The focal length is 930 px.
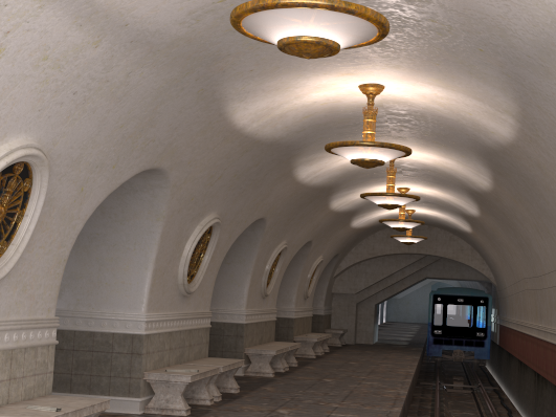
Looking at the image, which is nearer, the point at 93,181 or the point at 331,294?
the point at 93,181

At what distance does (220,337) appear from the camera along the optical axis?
17.5 metres

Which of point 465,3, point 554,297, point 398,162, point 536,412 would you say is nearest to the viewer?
point 465,3

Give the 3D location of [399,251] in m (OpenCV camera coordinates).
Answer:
(3.89, 1.39, 29.54)

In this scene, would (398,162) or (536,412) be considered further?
(536,412)

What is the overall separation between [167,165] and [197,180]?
1296 mm

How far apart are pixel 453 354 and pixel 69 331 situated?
21669 mm

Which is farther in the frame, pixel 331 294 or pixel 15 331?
pixel 331 294

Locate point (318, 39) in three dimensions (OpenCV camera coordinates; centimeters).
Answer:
(25, -103, 569)

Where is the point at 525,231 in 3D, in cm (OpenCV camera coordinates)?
(428, 39, 1587)

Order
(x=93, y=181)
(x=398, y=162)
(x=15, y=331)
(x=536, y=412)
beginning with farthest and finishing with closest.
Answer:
(x=536, y=412) → (x=398, y=162) → (x=93, y=181) → (x=15, y=331)

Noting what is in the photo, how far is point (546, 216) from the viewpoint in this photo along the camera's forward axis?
12.9 meters

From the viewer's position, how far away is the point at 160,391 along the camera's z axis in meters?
11.6

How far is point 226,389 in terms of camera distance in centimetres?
1435

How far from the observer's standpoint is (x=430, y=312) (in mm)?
31708

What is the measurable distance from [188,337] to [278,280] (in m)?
6.87

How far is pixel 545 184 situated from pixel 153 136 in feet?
16.5

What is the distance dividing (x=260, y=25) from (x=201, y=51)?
260 cm

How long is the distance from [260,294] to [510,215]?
17.6 feet

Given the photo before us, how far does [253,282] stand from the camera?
17.8 meters

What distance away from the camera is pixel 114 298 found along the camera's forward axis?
1169 cm

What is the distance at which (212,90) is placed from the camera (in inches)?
369

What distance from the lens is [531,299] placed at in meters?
19.1
